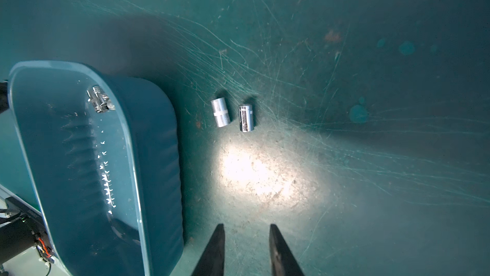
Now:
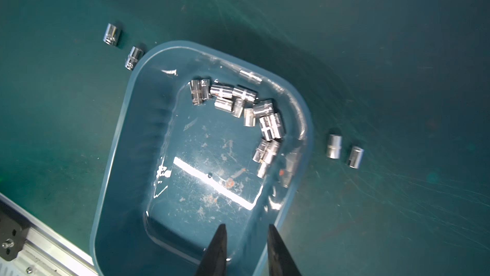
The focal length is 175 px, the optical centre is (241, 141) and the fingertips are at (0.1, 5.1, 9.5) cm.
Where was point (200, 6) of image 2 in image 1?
[75, 17]
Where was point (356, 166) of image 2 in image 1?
[249, 128]
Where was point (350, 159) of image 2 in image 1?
[241, 122]
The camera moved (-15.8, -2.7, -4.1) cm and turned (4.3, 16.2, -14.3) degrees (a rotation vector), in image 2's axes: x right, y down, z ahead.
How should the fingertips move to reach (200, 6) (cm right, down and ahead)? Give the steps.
Match in image 1: (75, 17)
Lens distortion: small
Without the rotation = (75, 17) rotated by (-4.3, -16.2, 14.3) degrees = (17, -58)
Shift in x = 17 - 200 = -183 px
Pixels from centre = 17 - 241 = -224 px
Depth = (focal length * move right - pixels from centre * move ahead) / shift = (175 * (-15.8) - (-224) * (-4.1)) / (-183) = (-2765 - 918.4) / (-183) = -3683.4 / (-183) = 20.1 cm
Right of the camera ≈ -4.7 cm
Down from the camera ≈ -14.5 cm
From the fingertips = (right, down, depth) - fingertips = (-4.7, -14.5, 20.1) - (0.1, 5.1, 9.5) = (-4.8, -19.6, 10.6) cm
Would the fingertips close on that exact spot? no
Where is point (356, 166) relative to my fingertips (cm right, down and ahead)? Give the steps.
Match in image 1: (249, 128)
Lens distortion: small
Without the rotation = (249, 128) rotated by (-4.3, -16.2, 14.3) degrees = (201, 137)
Shift in x = 201 - 356 = -155 px
Pixels from centre = 201 - 241 = -40 px
Depth = (focal length * move right - pixels from centre * move ahead) / shift = (175 * (-15.8) - (-40) * (-4.1)) / (-155) = (-2765 - 164) / (-155) = -2929 / (-155) = 18.9 cm
Right of the camera ≈ 12.5 cm
Down from the camera ≈ 2.5 cm
From the fingertips = (right, down, depth) - fingertips = (12.5, 2.5, 18.9) - (0.1, 5.1, 9.5) = (12.4, -2.6, 9.4) cm
Would the fingertips close on that exact spot? no
